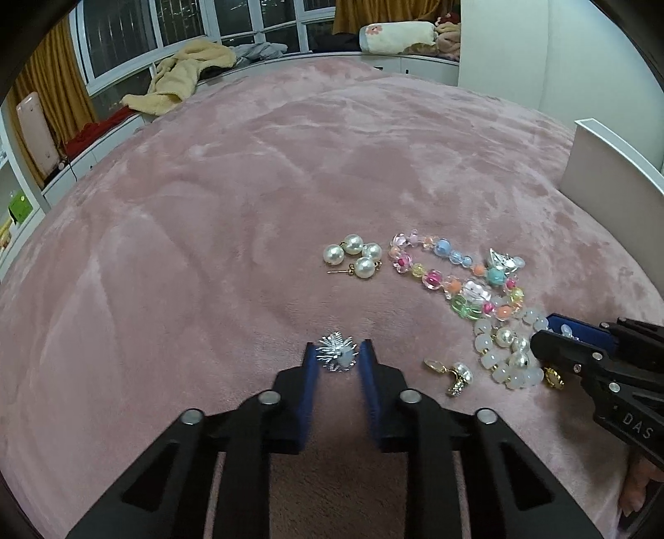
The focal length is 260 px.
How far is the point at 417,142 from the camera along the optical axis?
22.6 centimetres

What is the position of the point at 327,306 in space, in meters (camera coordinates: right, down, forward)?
(-0.004, 0.010, 0.129)

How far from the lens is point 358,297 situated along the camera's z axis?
0.13 m

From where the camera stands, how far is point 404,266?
14.0 cm

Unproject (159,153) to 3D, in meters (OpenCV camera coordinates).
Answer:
(-0.214, -0.162, 0.225)

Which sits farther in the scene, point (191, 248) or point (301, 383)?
point (191, 248)

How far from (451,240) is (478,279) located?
32 millimetres

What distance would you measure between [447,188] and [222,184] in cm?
18.4

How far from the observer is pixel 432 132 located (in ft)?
0.80

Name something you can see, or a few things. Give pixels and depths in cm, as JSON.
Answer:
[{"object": "pink bed", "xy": [290, 186], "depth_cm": 18.3}, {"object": "silver flower brooch", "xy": [336, 353], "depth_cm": 11.5}]

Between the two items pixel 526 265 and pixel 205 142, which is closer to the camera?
pixel 526 265

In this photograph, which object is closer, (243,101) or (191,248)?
(191,248)

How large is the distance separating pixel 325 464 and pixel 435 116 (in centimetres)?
39.8

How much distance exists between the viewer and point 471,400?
0.10 metres

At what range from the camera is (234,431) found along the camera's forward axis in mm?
60

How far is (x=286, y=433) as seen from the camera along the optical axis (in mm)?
65

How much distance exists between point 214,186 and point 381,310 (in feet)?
0.55

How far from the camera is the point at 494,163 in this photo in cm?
20.8
